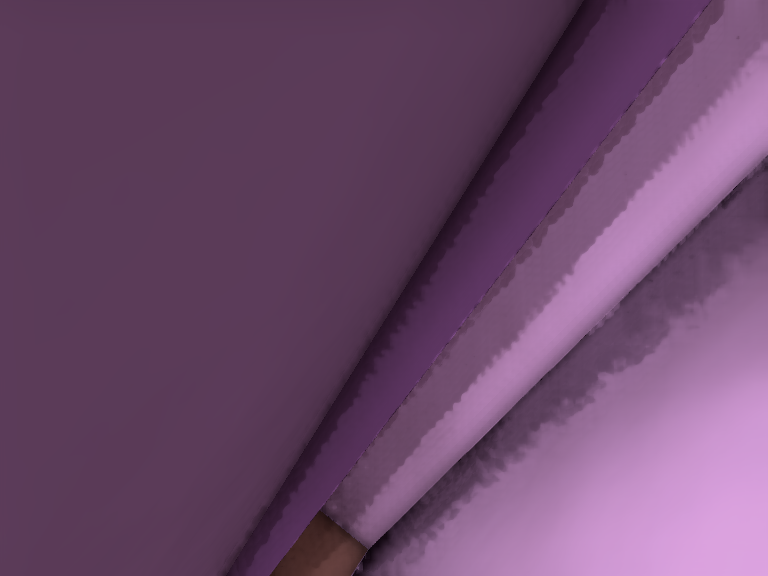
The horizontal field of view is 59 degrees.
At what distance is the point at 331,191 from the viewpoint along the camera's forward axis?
16.9cm

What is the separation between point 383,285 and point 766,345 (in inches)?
9.11

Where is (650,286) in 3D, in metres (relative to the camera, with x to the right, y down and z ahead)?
(0.308, -0.002, 0.779)

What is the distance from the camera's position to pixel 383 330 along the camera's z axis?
535 millimetres

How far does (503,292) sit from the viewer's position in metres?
0.97

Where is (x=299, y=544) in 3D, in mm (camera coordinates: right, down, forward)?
(-188, 571, 1499)

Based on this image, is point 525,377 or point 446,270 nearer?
point 446,270

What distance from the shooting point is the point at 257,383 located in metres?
0.25

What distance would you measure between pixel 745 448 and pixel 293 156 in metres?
0.31

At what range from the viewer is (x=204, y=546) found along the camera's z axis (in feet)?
1.50

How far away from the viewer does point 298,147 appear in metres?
0.13

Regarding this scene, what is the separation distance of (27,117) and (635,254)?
2.765 ft

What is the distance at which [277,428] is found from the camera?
1.264 ft

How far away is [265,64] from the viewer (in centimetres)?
9.8

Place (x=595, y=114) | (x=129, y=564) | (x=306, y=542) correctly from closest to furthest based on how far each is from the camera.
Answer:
(x=129, y=564) < (x=595, y=114) < (x=306, y=542)

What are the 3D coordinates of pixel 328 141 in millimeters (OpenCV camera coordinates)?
(-12, -31, 143)

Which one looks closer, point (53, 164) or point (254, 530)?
point (53, 164)

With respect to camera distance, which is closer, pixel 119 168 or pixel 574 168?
pixel 119 168

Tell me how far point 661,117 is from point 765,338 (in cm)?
39.6

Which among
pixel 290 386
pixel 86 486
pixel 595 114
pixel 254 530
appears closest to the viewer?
pixel 86 486

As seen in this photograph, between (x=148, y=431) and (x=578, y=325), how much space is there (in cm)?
83.2

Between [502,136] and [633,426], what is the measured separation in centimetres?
25.7

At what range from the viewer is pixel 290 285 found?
7.69 inches
